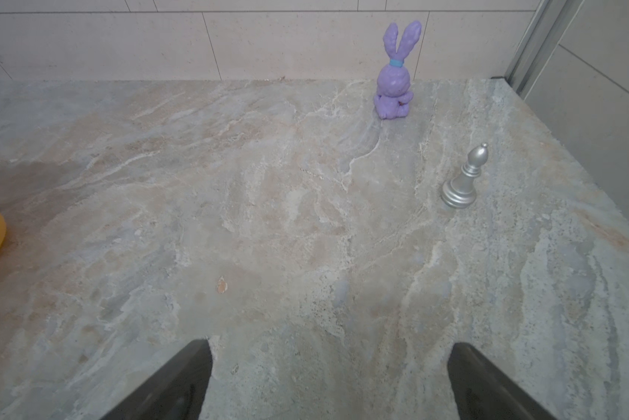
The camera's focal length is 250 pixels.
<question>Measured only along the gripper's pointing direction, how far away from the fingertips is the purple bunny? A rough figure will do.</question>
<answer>241 mm</answer>
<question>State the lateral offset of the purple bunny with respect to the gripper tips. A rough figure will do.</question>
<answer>69 mm right</answer>
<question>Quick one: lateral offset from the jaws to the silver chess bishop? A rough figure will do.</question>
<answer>111 mm right</answer>
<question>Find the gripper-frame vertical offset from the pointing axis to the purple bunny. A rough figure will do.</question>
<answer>79 mm up</answer>
